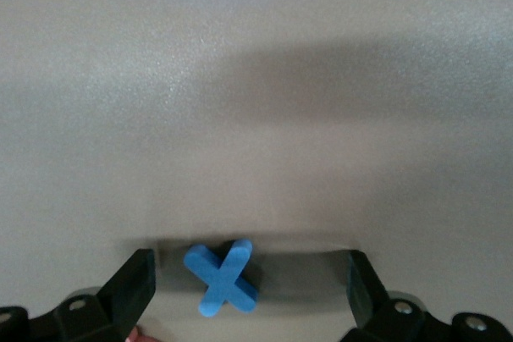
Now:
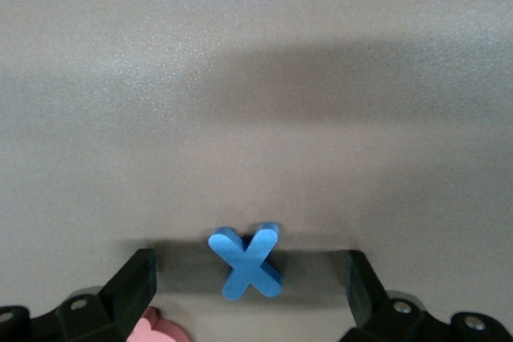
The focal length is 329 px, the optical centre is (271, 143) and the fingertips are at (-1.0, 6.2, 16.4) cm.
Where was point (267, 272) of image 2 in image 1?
[241, 288]
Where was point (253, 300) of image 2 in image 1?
[230, 314]
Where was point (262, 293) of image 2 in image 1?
[238, 309]
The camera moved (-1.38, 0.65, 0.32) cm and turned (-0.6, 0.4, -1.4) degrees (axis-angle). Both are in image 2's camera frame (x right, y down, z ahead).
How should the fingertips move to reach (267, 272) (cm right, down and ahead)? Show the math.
Same point in image 1: (241, 288)
Lens distortion: small
Without the rotation = (241, 288) rotated by (0.6, -0.4, 1.4) degrees = (235, 283)
Shift in x = 235 - 267 = -32 px
Pixels from centre = 235 - 271 = -36 px
Depth = (focal length * move right - pixels from centre * move ahead) / shift = (329 * (-1.38) - (-36) * 0.32) / (-32) = (-454.02 - (-11.52)) / (-32) = -442.5 / (-32) = 13.8 cm
Right of the camera = (x - centre x) * depth / focal length = (267 - 271) * 13.8 / 329 = -0.2 cm
Down from the camera = (y - centre y) * depth / focal length = (272 - 143) * 13.8 / 329 = 5.4 cm
Offset = (right, down, depth) - fingertips = (-0.2, 5.4, 13.8) - (-1.0, 6.2, 16.4) = (0.8, -0.8, -2.6) cm
Would the fingertips close on that exact spot? maybe
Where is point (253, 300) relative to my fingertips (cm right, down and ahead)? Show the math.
Same point in image 1: (230, 314)
Lens distortion: small
Without the rotation = (230, 314) rotated by (0.6, -0.4, 1.4) degrees = (224, 309)
Shift in x = 224 - 253 = -29 px
Pixels from centre = 224 - 271 = -47 px
Depth = (focal length * move right - pixels from centre * move ahead) / shift = (329 * (-1.38) - (-47) * 0.32) / (-29) = (-454.02 - (-15.04)) / (-29) = -438.98 / (-29) = 15.1 cm
Right of the camera = (x - centre x) * depth / focal length = (253 - 271) * 15.1 / 329 = -0.8 cm
Down from the camera = (y - centre y) * depth / focal length = (300 - 143) * 15.1 / 329 = 7.2 cm
Offset = (right, down, depth) - fingertips = (-0.8, 7.2, 15.1) - (-1.0, 6.2, 16.4) = (0.2, 1.0, -1.3) cm
Would the fingertips close on that exact spot? yes
